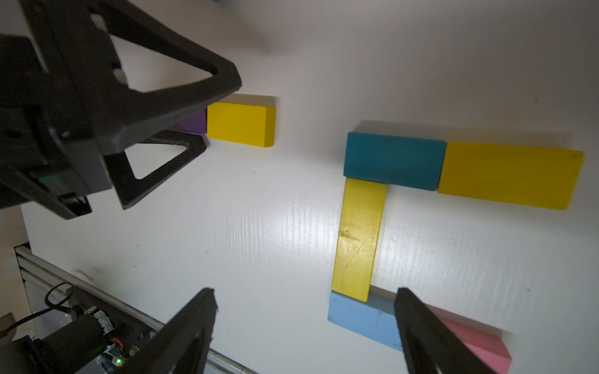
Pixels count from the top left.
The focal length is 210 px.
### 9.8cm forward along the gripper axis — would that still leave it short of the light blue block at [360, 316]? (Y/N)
N

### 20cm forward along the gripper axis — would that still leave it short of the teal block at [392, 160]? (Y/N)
N

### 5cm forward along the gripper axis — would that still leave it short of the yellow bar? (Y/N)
Y

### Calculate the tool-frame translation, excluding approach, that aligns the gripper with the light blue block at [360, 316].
right by 4.5cm, down by 7.3cm

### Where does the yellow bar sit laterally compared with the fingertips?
right by 4.1cm

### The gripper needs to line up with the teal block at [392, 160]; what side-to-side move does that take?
right by 5.8cm

